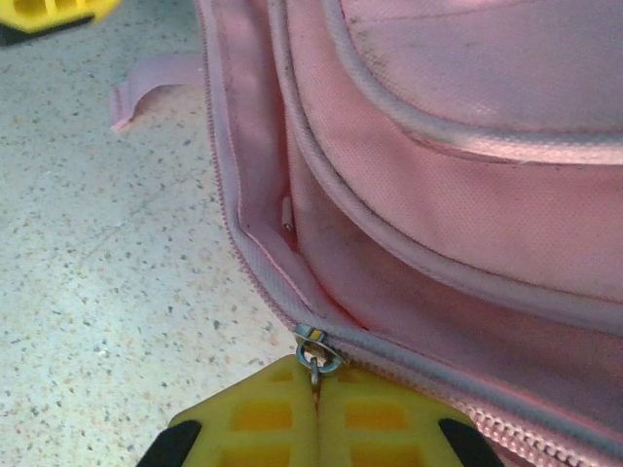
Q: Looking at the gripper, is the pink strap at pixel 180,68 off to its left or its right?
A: left
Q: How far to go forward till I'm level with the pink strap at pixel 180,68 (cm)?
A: 16.5
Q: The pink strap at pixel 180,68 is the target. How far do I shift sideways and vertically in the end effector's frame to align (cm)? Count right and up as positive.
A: (-7.7, 6.3)
